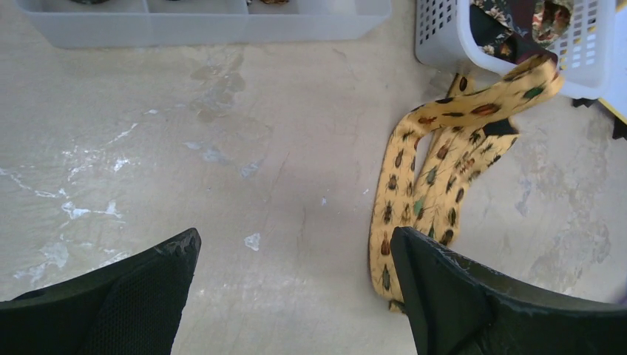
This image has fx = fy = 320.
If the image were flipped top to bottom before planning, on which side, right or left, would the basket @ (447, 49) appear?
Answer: right
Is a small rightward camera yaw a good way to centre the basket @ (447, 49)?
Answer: yes
